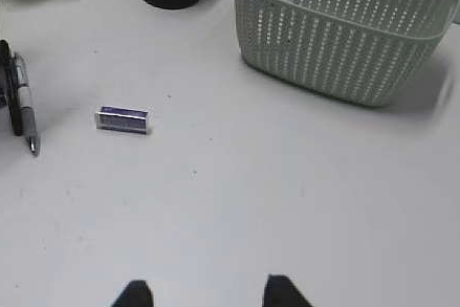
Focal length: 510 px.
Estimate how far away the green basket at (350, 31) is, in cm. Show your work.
Real size ≈ 18.5 cm
Opposite edges: (239, 43), (439, 43)
Size in pixels = 439 − 239 = 200 px
Distance from the camera = focal length × real size / size in pixels = 510 × 18.5 / 200 = 47.2 cm
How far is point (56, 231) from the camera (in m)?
0.398
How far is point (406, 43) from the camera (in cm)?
43.8
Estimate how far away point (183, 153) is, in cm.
45.6
